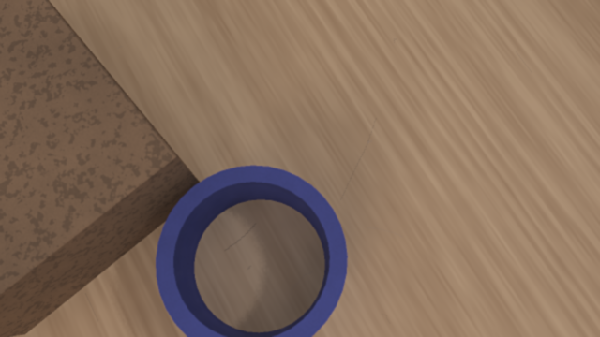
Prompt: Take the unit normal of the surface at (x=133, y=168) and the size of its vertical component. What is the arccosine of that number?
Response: about 0 deg

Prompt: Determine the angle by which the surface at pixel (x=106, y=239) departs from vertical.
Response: about 0 deg

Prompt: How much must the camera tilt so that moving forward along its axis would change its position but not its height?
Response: about 75 deg

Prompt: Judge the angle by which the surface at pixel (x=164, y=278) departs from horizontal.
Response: about 0 deg

